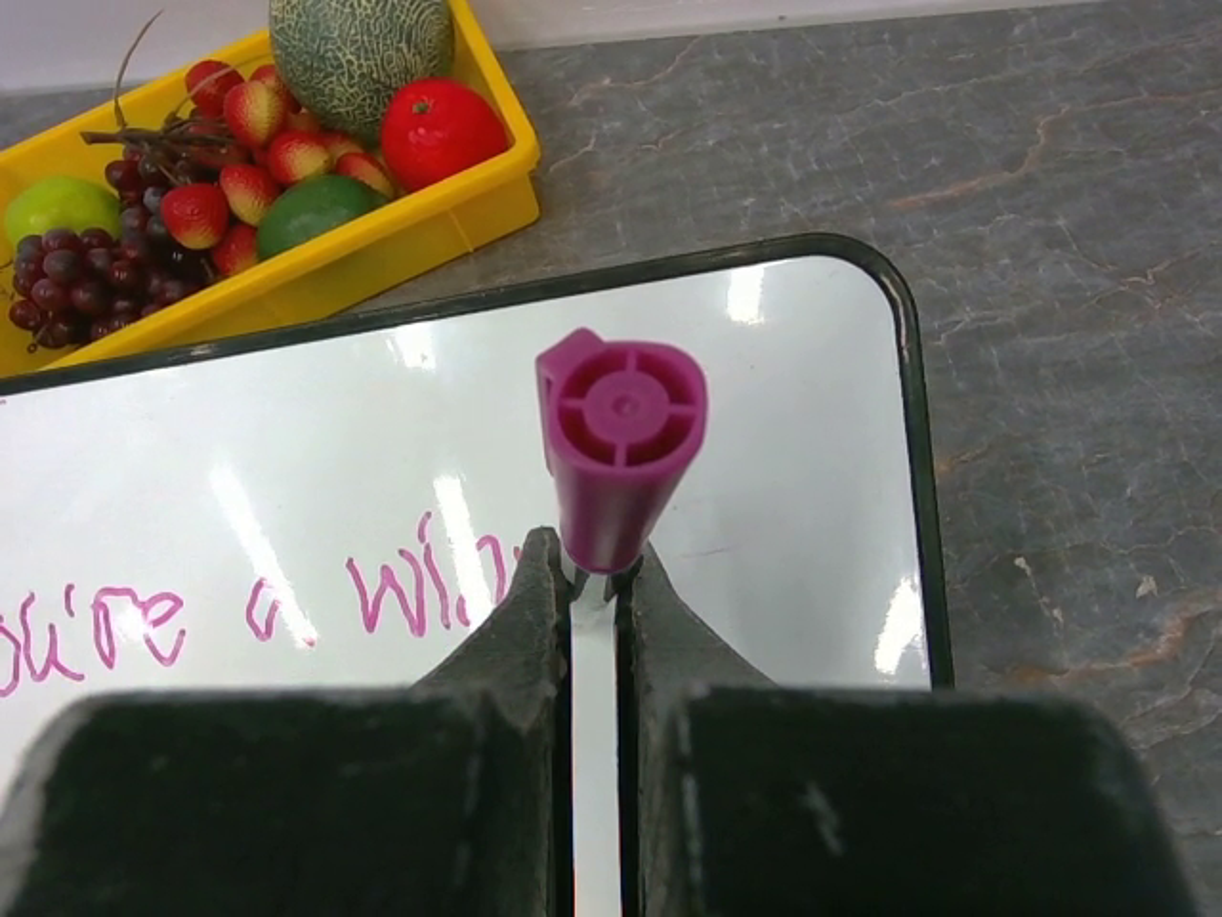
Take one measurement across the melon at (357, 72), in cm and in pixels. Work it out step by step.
Actual span ≈ 10.5 cm
Edge pixels: (281, 72), (447, 72)
Apparent span = 447 − 281 = 166 px
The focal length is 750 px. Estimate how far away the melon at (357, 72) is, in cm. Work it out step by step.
Distance from the camera = focal length × actual span / apparent span = 750 × 10.5 / 166 = 47.4 cm
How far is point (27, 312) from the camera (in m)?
0.47
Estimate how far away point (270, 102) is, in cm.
45.2
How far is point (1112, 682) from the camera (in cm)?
30.1
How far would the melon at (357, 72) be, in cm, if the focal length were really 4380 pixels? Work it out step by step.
Distance from the camera = focal length × actual span / apparent span = 4380 × 10.5 / 166 = 277.0 cm
